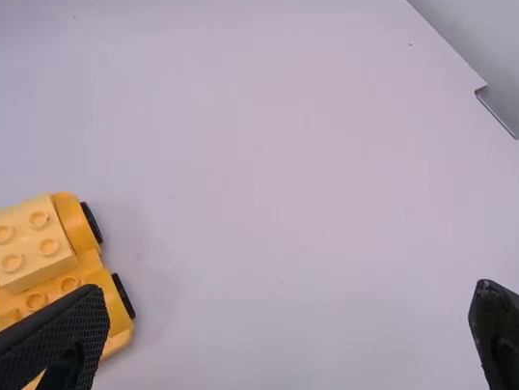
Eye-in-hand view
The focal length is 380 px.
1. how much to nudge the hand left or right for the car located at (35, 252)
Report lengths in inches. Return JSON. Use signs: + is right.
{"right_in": -5}
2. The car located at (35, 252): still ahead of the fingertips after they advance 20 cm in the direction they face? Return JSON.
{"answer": false}
